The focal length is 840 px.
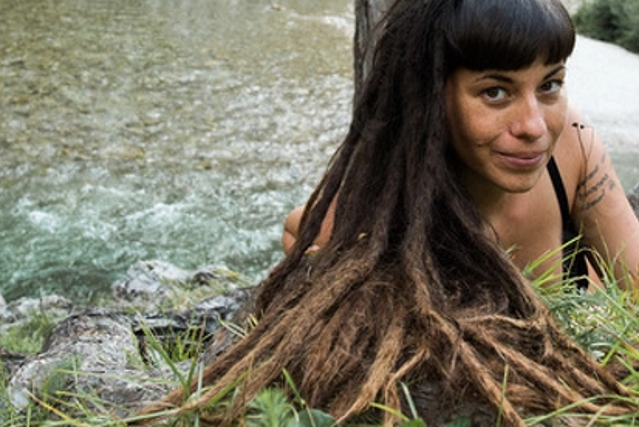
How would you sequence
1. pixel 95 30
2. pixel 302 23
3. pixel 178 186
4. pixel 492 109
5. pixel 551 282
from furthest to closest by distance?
pixel 302 23 > pixel 95 30 > pixel 178 186 > pixel 551 282 > pixel 492 109

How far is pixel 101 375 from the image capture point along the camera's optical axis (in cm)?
174

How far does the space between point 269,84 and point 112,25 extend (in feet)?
13.1

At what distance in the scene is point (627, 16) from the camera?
14995 millimetres

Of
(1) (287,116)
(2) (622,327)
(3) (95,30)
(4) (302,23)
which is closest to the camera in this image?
(2) (622,327)

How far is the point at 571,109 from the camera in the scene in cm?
267

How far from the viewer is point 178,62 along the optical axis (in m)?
11.4

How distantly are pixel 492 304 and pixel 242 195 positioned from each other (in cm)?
564

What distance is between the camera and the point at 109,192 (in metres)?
7.03

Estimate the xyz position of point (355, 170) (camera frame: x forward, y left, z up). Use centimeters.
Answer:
(211, -9, 11)

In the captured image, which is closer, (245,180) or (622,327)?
(622,327)

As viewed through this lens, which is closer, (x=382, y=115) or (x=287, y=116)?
(x=382, y=115)

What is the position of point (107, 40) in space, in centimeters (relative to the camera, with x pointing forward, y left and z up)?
(1218, 307, 250)

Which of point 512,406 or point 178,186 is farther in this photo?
point 178,186

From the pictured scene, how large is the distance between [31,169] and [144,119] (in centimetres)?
187

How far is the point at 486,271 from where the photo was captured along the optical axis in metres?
1.81

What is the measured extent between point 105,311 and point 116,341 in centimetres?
50

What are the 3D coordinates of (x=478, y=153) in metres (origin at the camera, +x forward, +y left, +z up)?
(2.06, -0.39, 0.14)

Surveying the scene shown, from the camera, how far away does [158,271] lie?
4.99 m

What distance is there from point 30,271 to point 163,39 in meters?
7.74

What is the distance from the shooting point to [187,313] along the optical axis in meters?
3.17

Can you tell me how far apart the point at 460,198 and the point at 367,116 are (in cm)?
40

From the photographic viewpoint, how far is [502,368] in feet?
4.77
